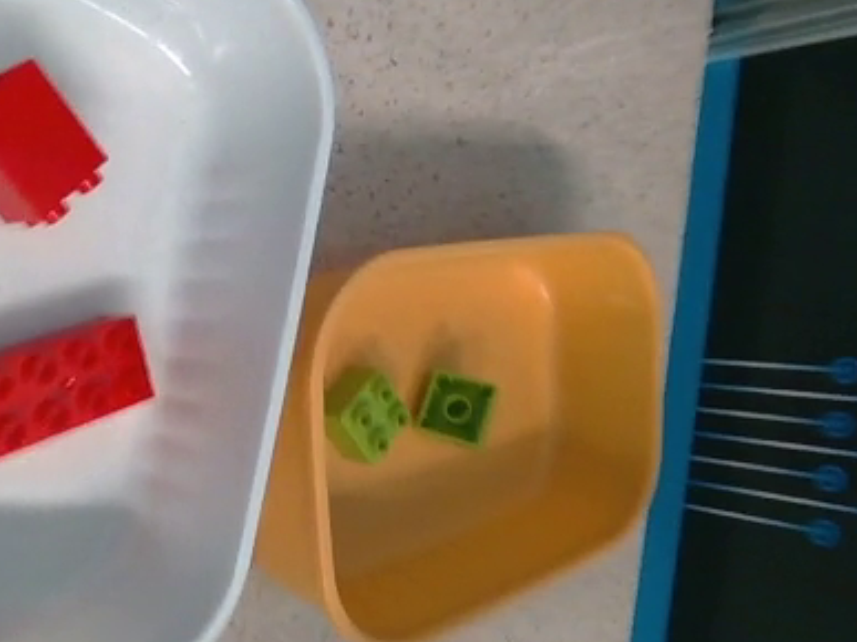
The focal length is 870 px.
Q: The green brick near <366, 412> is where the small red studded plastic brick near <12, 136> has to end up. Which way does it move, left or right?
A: Right
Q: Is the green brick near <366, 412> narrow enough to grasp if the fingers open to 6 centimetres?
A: Yes
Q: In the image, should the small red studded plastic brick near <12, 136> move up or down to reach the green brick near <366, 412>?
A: Down
